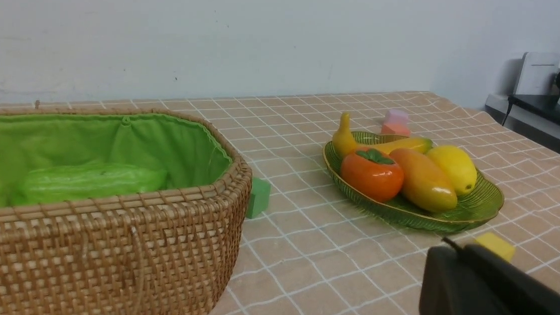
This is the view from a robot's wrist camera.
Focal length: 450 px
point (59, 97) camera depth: 739 mm.
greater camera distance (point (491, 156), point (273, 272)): Point (491, 156).
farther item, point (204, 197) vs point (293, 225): Point (293, 225).
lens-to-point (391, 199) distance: 606 mm.
